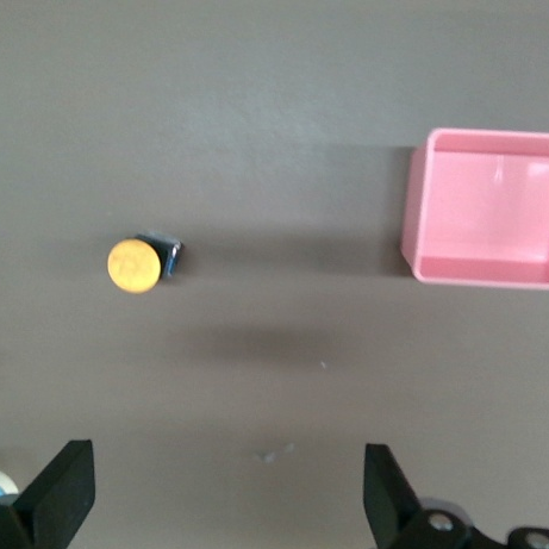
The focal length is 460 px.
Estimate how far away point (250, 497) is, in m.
0.467
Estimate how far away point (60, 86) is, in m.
0.386
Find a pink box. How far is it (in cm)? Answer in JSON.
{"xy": [511, 209], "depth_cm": 39.5}
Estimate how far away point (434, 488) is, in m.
0.458
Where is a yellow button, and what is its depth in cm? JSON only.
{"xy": [132, 261], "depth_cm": 33.7}
